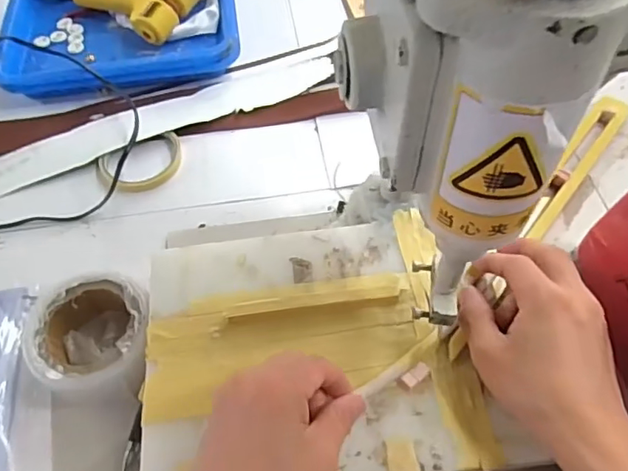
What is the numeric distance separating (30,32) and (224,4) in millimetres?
244

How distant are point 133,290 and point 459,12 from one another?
1.136 feet

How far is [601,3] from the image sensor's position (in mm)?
173

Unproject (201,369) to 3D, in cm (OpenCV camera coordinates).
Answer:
(-8.3, 9.8, 39.4)

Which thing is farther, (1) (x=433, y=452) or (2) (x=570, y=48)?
(1) (x=433, y=452)

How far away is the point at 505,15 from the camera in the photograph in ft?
0.582

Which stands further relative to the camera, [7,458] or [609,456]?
[7,458]

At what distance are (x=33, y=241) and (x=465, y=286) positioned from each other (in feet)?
1.341

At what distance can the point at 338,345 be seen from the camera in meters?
0.404

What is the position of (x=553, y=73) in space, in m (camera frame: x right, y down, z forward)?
(0.082, -0.056, 0.190)

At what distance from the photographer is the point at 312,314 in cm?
41.3

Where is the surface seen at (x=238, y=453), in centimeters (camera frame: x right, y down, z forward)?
(-4.2, 12.0, 29.8)

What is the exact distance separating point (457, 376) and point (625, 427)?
103mm

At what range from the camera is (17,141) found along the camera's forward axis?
59.7 centimetres

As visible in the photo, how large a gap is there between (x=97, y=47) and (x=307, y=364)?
20.42 inches

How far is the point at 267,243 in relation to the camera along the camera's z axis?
17.83 inches

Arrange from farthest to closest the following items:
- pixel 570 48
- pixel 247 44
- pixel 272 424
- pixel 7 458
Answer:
pixel 247 44 > pixel 7 458 > pixel 272 424 > pixel 570 48

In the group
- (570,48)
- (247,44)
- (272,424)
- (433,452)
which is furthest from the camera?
(247,44)

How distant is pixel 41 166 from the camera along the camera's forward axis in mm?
569

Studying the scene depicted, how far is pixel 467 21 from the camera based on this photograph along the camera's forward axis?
7.21 inches

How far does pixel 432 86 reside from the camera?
0.219 m

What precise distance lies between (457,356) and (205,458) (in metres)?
0.185

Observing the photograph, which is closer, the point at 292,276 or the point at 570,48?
the point at 570,48
